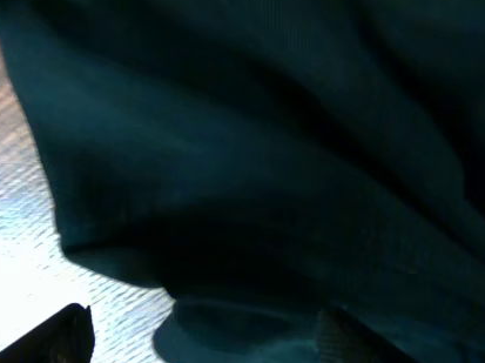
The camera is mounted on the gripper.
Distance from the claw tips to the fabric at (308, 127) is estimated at 6.8 cm.
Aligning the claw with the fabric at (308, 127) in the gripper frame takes 3.3 cm right and 3.7 cm up.
